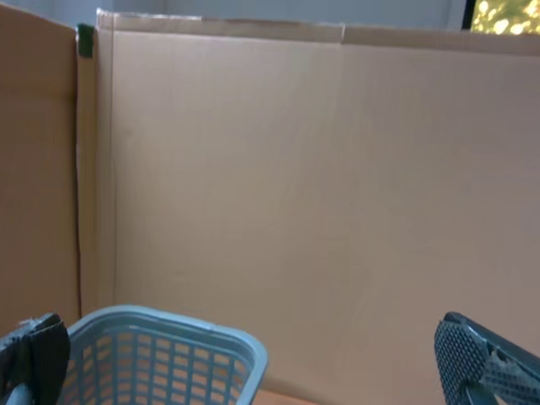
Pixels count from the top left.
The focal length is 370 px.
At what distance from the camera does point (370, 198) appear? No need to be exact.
72 centimetres

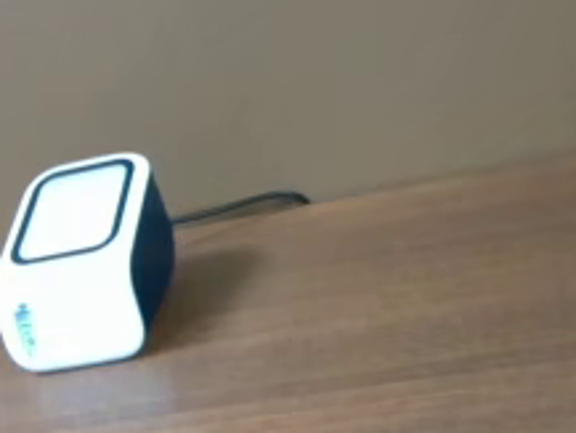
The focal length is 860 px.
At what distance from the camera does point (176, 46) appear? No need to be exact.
62 centimetres

